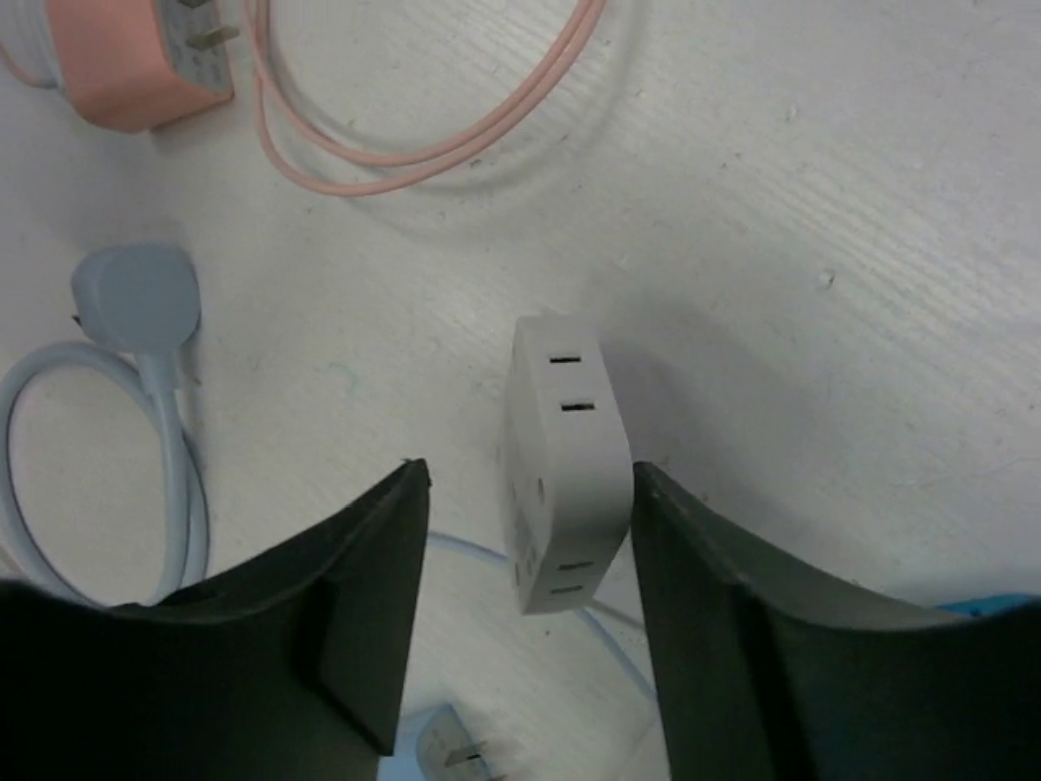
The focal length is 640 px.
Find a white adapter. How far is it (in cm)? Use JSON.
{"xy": [565, 459], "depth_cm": 11.9}
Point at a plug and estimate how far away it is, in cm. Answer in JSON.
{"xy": [142, 64], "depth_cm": 18.6}
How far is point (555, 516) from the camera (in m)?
0.121
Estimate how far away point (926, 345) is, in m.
0.154
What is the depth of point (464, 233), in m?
0.189
